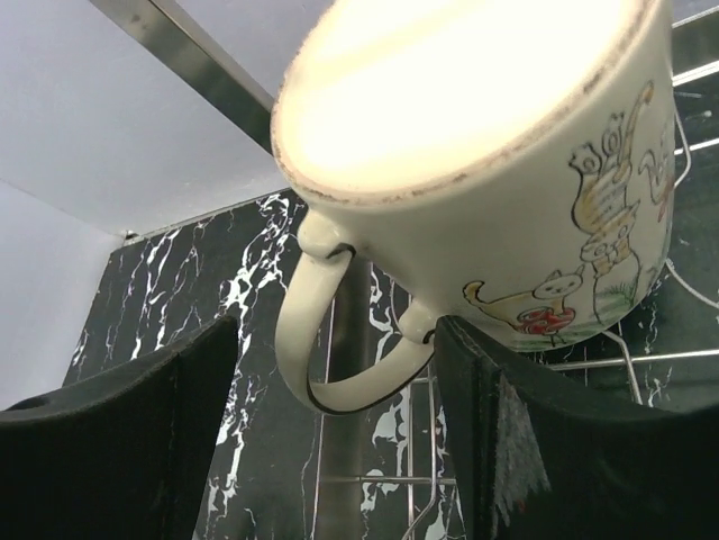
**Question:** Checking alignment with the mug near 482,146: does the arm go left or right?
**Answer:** right

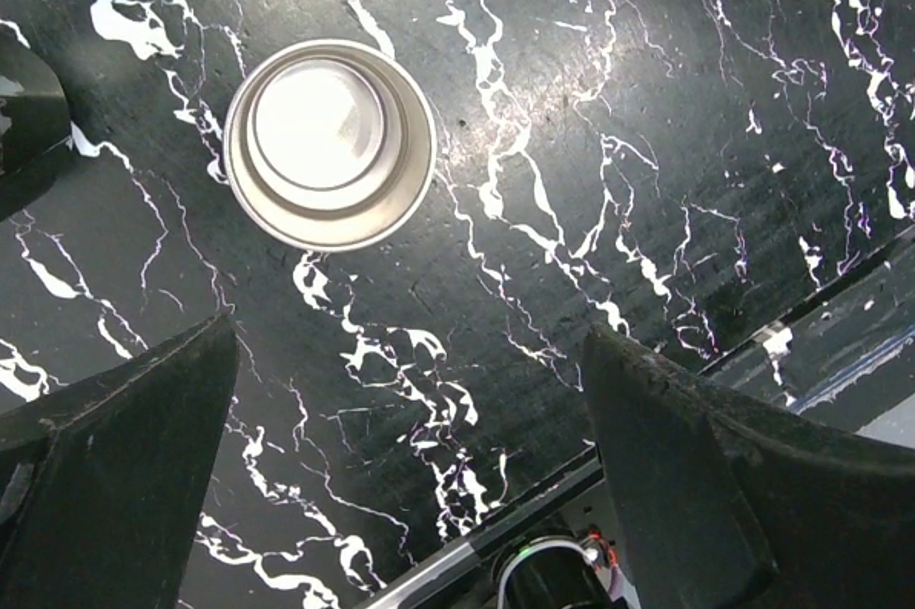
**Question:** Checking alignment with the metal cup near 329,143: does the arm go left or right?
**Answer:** left

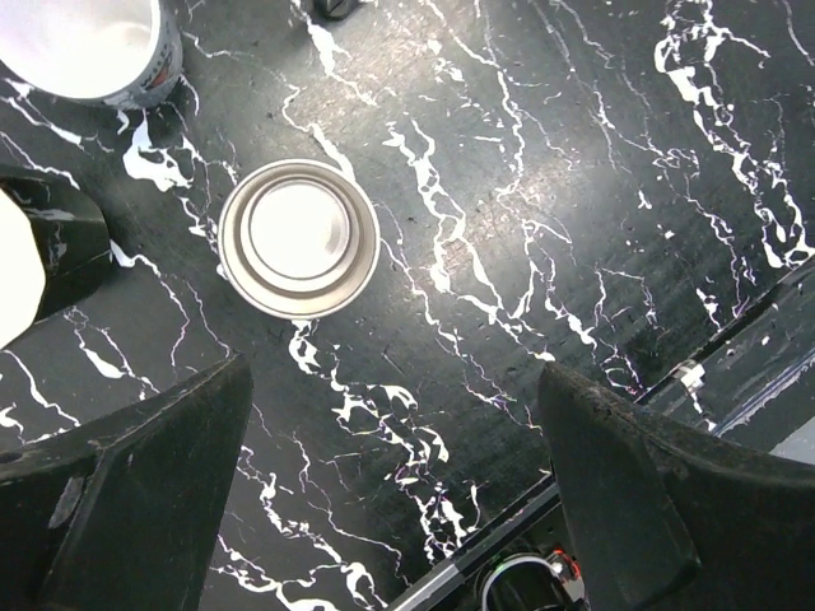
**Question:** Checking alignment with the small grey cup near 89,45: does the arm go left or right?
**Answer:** left

